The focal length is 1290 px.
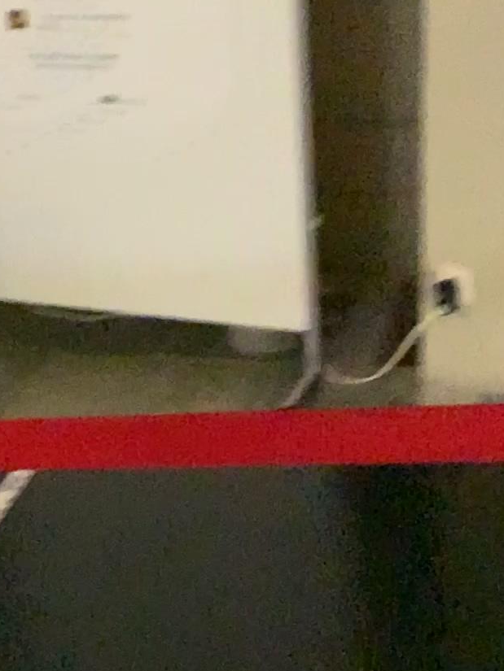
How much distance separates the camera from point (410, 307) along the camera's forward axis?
119 inches

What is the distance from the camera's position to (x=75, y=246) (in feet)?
11.6

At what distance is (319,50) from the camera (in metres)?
3.84

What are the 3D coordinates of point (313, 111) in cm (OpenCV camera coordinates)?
(18, -67, 390)

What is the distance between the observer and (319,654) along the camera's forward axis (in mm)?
2284

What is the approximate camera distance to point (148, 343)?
3648 millimetres

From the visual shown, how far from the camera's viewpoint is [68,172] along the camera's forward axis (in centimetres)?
344

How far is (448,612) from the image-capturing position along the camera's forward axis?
2322 mm

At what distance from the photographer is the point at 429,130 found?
9.26ft

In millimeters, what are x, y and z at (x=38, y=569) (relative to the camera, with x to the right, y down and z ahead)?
(-432, 474, 2603)

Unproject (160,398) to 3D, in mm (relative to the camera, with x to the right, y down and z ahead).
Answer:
(-239, 165, 3374)

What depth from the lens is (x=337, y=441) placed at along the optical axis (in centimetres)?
89
